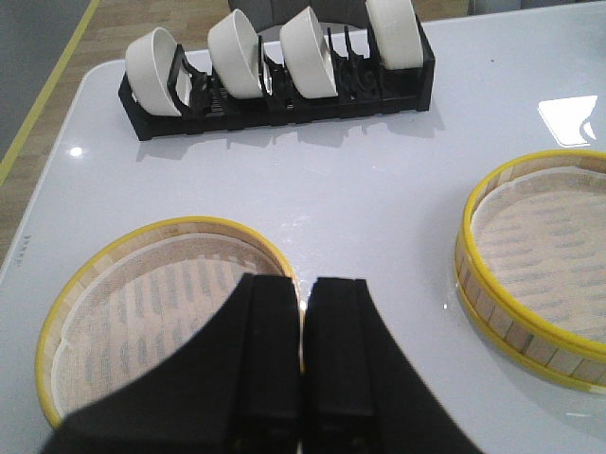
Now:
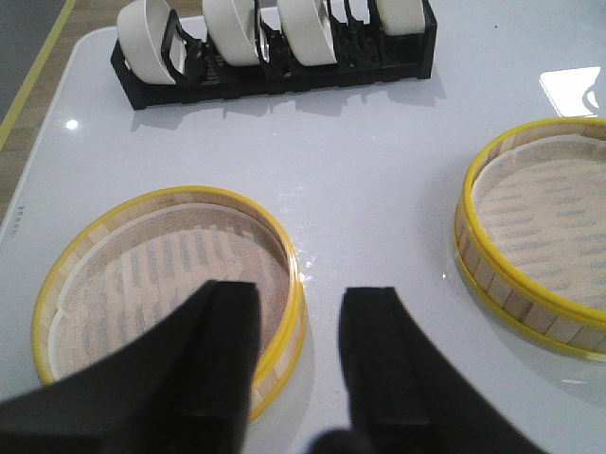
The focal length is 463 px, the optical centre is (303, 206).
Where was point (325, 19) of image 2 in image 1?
[326, 53]
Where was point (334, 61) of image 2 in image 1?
[335, 93]
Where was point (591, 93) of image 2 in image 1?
[588, 124]
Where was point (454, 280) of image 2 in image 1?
[455, 311]
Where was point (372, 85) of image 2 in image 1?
[372, 117]
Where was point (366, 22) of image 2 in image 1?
[366, 56]
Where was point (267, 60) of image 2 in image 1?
[270, 92]
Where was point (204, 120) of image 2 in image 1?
[209, 151]
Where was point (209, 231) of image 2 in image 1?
[212, 261]
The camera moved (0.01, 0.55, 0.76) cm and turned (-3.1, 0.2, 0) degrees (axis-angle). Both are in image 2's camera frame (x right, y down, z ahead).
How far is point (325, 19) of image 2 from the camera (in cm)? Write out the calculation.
In image 1: (326, 53)
Lens distortion: small
Without the rotation = (326, 53) rotated by (3.1, -0.2, 0) degrees = (325, 25)
Disparity in y = 25 - 19 = 6 px, too small to triangulate
Depth by eye ≈ 60.1 cm
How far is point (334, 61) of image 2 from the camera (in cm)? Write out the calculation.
In image 1: (335, 93)
Lens distortion: small
Without the rotation = (335, 93) rotated by (3.1, -0.2, 0) degrees = (334, 66)
Disparity in y = 66 - 61 = 5 px, too small to triangulate
Depth by eye ≈ 59.9 cm
